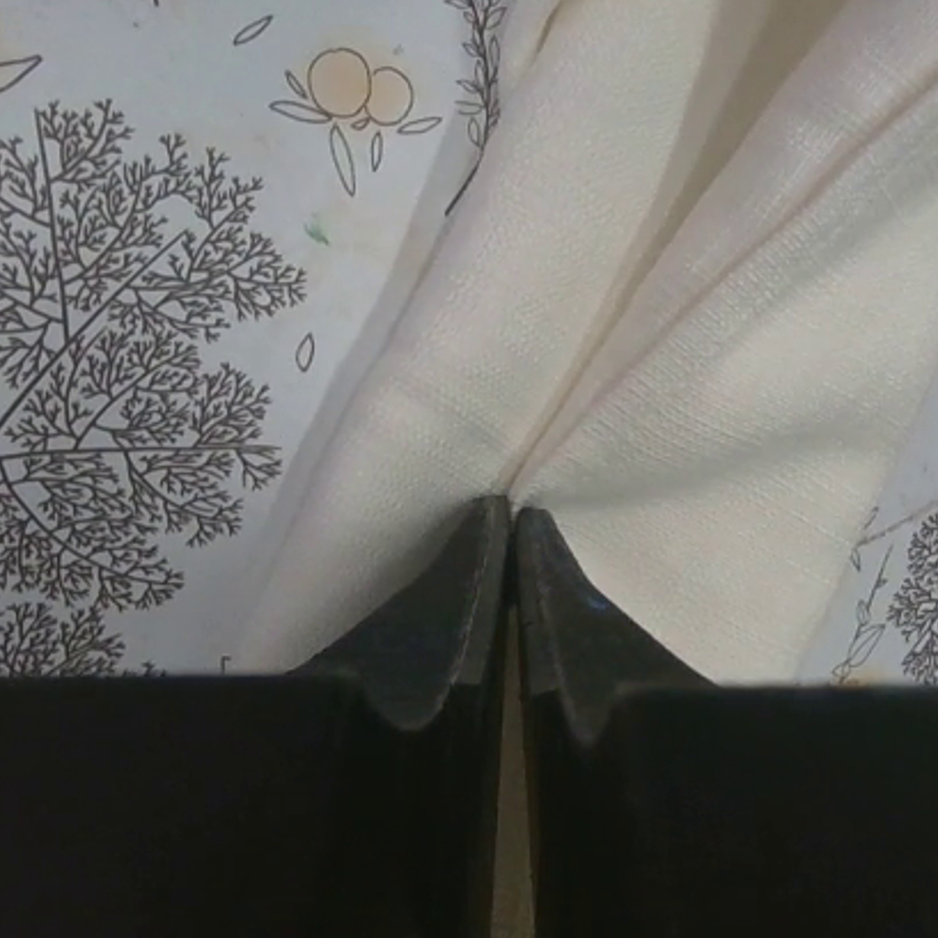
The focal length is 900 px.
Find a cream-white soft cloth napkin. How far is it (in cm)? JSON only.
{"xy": [794, 76], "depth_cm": 13.2}
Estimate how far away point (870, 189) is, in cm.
13.5
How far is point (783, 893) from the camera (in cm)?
3.0
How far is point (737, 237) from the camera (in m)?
0.136
